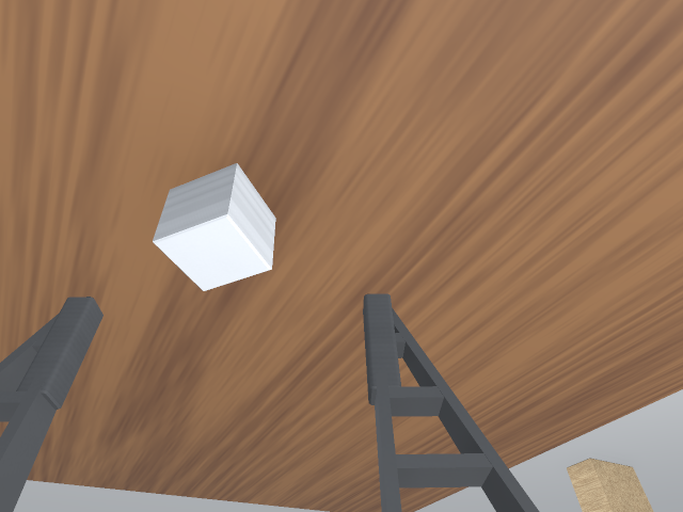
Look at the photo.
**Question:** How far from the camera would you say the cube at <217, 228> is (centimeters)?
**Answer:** ~16 cm

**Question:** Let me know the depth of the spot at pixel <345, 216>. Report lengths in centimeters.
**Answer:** ~20 cm

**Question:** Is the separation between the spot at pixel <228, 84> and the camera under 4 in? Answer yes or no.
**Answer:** no

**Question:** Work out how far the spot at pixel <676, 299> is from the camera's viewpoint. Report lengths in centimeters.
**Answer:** ~26 cm

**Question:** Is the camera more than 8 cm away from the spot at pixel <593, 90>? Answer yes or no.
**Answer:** yes

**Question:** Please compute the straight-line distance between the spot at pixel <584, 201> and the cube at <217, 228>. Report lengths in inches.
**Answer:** ~6 in

